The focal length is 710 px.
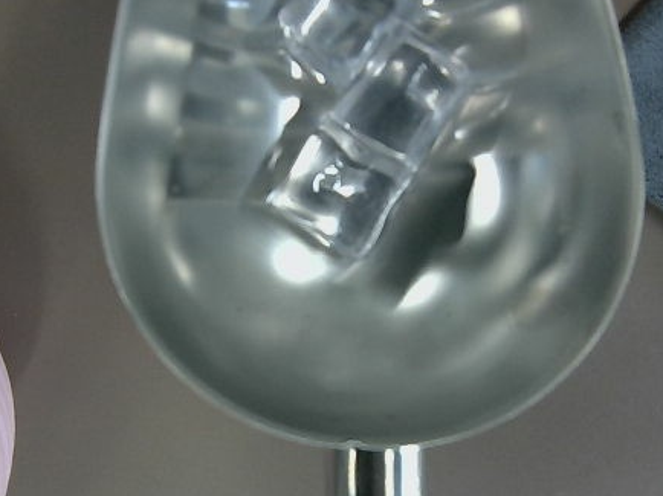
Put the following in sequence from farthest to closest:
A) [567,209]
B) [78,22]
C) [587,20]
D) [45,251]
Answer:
[45,251] → [78,22] → [587,20] → [567,209]

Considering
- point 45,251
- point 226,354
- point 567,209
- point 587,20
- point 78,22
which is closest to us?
point 226,354

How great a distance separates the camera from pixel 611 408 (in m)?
0.368

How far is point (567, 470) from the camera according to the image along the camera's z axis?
0.382m

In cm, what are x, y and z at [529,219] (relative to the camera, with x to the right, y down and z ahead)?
(3.5, -0.5, 12.7)

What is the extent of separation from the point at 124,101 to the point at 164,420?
274mm

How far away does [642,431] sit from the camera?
1.227 feet

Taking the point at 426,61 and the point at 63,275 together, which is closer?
the point at 426,61

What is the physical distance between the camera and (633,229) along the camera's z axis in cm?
20.7

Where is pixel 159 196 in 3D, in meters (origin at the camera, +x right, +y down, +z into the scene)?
(-0.030, -0.009, 0.121)

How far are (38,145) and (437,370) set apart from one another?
0.256 metres

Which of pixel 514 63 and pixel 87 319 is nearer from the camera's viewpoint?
pixel 514 63

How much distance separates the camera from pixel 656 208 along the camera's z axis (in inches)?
12.96

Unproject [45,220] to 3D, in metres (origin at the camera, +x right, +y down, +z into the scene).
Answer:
(-0.133, -0.013, 0.325)

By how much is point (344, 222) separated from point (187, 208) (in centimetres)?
2.7

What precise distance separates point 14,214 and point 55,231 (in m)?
0.020

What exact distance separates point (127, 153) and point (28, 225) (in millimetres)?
229

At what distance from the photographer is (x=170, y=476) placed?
380mm

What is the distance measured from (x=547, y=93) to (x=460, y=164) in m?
0.024

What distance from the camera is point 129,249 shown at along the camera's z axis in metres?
0.118

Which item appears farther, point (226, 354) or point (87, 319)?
point (87, 319)

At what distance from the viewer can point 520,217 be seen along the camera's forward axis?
4.98 inches

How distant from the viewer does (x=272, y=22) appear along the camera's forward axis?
0.428ft
